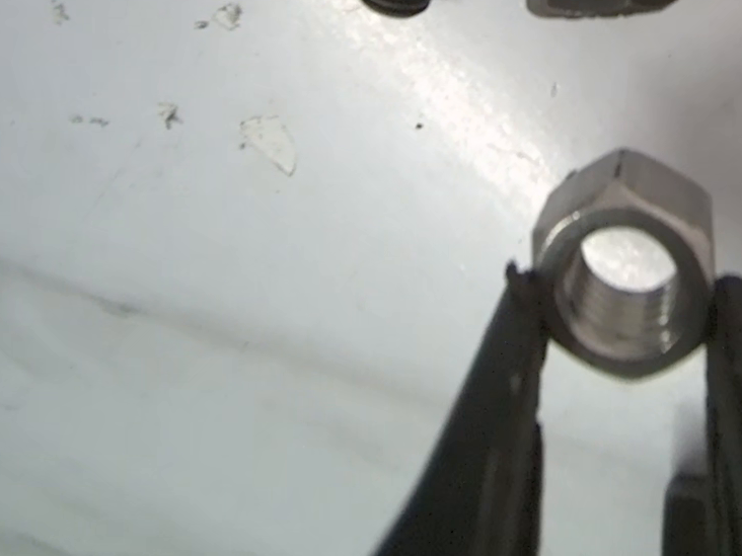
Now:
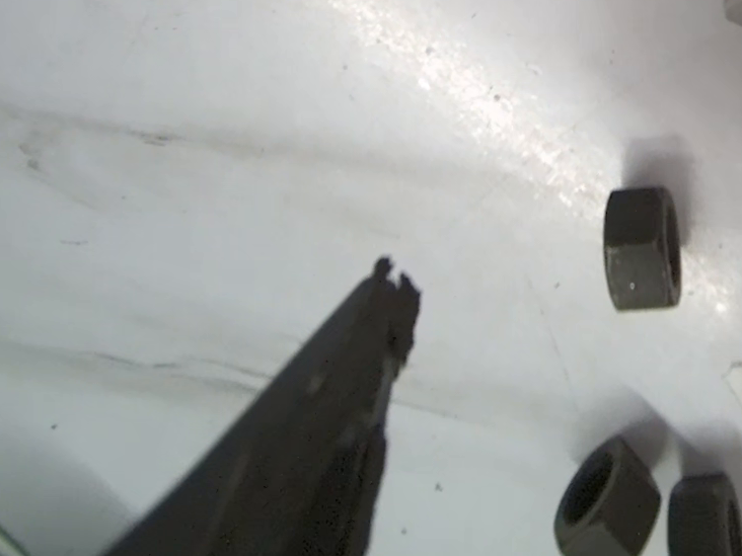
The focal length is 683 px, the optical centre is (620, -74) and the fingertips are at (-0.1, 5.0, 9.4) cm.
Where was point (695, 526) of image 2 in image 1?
out of view
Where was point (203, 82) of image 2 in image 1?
[182, 255]
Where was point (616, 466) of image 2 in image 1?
out of view
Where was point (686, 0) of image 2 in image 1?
out of view
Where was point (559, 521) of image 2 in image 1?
out of view
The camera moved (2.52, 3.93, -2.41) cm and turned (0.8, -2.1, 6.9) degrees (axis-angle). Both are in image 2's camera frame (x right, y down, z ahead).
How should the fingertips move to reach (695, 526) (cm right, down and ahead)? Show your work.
Match in image 1: out of view, so can't triangulate
Depth ≈ 13.6 cm
Right of the camera ≈ 1.5 cm
Down from the camera ≈ 11.2 cm
From the fingertips = (right, down, depth) − fingertips = (1.5, 11.2, 13.6) − (-0.1, 5.0, 9.4) = (1.6, 6.2, 4.2) cm
Is that point where the fingertips would close? no
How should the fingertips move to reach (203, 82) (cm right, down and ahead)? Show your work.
Match in image 1: (182, 255)
Lens distortion: small
With the camera's turn undone = (182, 255) rotated by (-0.8, 2.1, -6.9) degrees = (256, 308)
Shift in y = 308 − 82 = 226 px
Pixels from centre = 308 − (-74) = 382 px
Depth = (focal length × move down − pixels from centre × move ahead) ÷ shift = (683 × 3.93 − 382 × (-2.41)) ÷ 226 = (2684.19 − (-920.62)) ÷ 226 = 3604.81 ÷ 226 = 16.0 cm
Right of the camera ≈ -9.8 cm
Down from the camera ≈ 3.4 cm
From the fingertips = (right, down, depth) − fingertips = (-9.8, 3.4, 16.0) − (-0.1, 5.0, 9.4) = (-9.7, -1.6, 6.6) cm
Is that point where the fingertips would close? no
